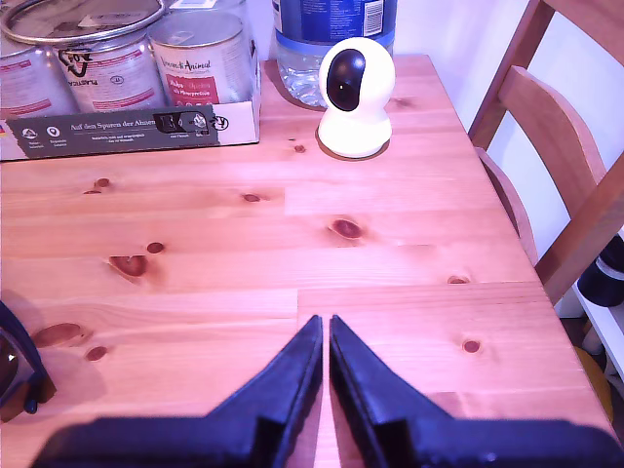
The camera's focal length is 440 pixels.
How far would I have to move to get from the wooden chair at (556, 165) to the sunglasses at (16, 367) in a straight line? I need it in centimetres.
53.6
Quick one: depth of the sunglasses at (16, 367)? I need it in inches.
11.2
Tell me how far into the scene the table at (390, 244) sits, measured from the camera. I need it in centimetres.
40.3
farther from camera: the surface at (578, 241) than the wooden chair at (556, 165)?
No.
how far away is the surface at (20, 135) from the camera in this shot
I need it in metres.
0.490
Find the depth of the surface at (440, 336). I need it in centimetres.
33.2
